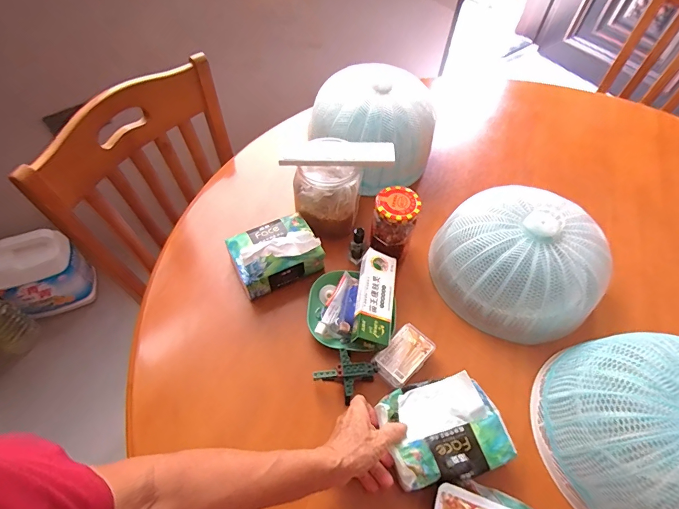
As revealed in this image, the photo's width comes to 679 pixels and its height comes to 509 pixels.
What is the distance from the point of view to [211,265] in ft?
2.132

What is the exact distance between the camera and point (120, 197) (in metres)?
0.767

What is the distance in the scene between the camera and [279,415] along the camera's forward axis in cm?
52.7

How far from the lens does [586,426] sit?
463 mm

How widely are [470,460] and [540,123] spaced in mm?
756

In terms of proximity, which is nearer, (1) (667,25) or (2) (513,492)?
(2) (513,492)

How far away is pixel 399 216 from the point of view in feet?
1.864

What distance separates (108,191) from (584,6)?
2485mm

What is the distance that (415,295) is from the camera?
63.3 centimetres

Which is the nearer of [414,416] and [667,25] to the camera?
[414,416]

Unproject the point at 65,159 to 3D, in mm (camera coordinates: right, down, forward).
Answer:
(-461, -160, 620)

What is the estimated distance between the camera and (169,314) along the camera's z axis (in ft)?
1.990

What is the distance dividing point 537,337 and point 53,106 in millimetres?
1753

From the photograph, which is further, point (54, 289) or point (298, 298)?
point (54, 289)

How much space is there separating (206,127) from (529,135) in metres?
0.705

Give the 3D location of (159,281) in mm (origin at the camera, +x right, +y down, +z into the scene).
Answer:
(-306, 46, 637)

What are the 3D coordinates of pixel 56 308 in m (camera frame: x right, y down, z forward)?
(-1.004, 0.192, 1.301)

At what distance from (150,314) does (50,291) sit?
919 mm

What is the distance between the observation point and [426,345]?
558 millimetres

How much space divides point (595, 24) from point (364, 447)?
2536mm

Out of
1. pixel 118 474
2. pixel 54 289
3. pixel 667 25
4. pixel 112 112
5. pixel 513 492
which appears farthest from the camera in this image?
pixel 54 289

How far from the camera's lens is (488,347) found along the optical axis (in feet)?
1.937

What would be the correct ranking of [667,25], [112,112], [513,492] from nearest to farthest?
[513,492], [112,112], [667,25]
